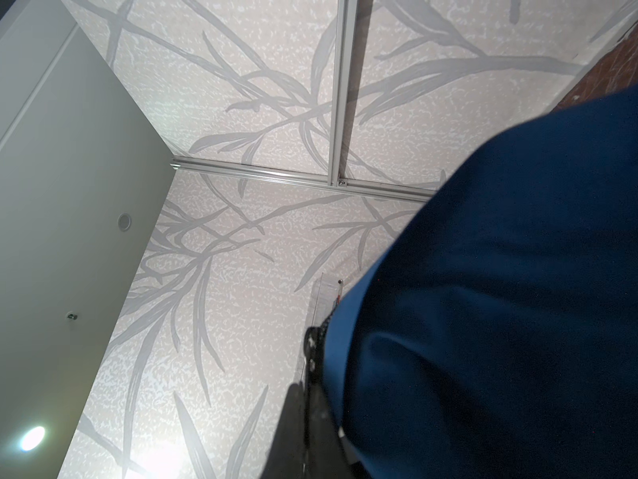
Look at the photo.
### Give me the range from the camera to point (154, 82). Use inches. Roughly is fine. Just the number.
25

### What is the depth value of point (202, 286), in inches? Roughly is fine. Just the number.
31

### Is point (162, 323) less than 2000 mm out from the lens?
yes

